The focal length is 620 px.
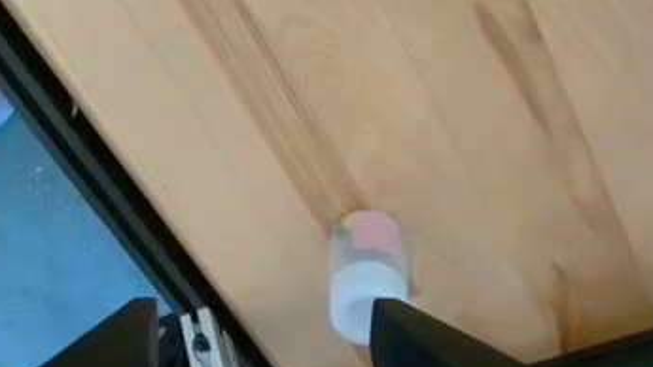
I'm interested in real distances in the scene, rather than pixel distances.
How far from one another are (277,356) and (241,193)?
108 millimetres

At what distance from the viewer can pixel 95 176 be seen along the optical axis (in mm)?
295

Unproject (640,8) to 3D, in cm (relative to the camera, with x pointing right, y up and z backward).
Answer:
(11.5, 6.5, -25.7)

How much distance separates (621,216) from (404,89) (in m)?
0.114

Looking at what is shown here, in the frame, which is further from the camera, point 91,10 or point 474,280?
point 474,280

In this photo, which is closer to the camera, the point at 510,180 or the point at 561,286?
the point at 510,180

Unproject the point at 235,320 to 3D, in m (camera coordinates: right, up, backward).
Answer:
(-0.052, -0.078, -0.343)

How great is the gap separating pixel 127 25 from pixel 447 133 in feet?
0.490

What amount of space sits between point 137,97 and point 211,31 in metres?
0.049

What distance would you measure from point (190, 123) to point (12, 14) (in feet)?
0.319

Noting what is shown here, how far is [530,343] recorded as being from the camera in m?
0.333

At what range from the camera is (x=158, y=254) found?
315mm

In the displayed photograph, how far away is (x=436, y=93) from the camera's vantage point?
0.275 metres

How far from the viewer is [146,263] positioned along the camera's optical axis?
318 mm

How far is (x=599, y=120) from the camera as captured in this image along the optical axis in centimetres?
27.7

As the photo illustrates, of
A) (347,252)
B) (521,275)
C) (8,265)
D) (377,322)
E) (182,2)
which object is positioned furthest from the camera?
(8,265)

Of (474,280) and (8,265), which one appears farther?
(8,265)

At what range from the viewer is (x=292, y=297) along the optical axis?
13.02 inches

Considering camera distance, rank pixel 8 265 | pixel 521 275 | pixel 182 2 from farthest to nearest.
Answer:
1. pixel 8 265
2. pixel 521 275
3. pixel 182 2

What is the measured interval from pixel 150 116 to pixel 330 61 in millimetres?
89

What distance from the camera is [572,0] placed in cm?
25.6

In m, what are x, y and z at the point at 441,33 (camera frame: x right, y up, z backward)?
(0.045, 0.061, -0.263)

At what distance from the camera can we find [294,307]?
333 millimetres
